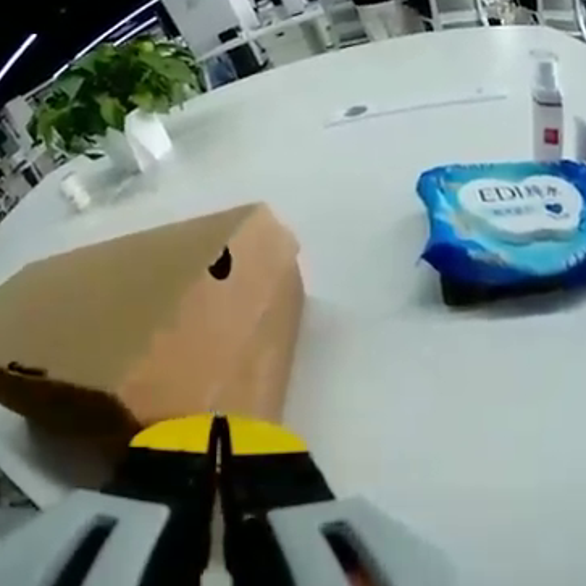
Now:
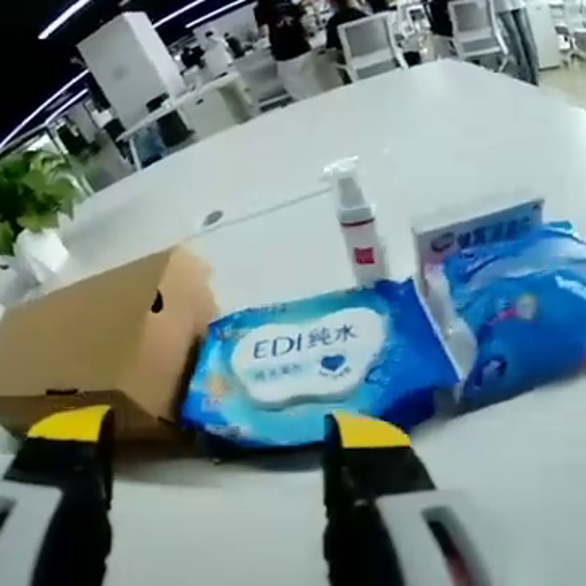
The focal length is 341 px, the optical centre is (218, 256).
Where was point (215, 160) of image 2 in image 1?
[332, 72]
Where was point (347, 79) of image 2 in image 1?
[431, 33]
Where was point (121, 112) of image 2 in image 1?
[192, 41]
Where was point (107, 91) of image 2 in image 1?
[177, 20]
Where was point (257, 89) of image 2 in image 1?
[338, 29]
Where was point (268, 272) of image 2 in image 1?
[440, 154]
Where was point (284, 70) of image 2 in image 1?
[365, 14]
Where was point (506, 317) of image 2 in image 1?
out of view
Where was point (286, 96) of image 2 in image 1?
[367, 39]
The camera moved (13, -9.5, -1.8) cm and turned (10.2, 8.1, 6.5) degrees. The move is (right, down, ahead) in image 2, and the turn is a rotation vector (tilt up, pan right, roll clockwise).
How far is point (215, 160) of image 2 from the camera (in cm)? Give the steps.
Match in image 1: (332, 72)
Lens distortion: too large to triangulate
Depth by eye: about 80.4 cm
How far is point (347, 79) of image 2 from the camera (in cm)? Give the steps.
Match in image 1: (431, 33)
Lens distortion: too large to triangulate
Depth by eye: about 229.6 cm
